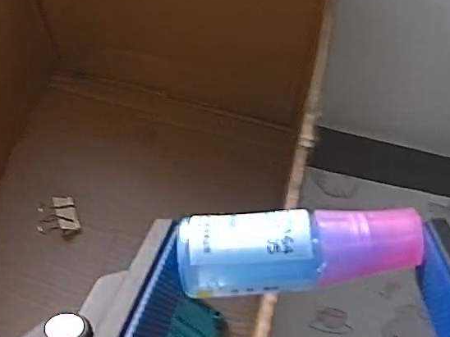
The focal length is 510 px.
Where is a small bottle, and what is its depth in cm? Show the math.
Location: (269, 250)
Endpoints: (298, 209), (303, 289)
Size in pixels = √((303 - 298)² + (289 - 209)²) = 80 px
Real size ≈ 1.9 cm
Distance from the camera = focal length · real size / size in pixels = 510 · 1.9 / 80 = 12.1 cm
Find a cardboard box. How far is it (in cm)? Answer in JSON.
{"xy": [127, 65], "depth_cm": 45.3}
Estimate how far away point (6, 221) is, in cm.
38.1
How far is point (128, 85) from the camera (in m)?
0.474
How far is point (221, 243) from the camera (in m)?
0.110
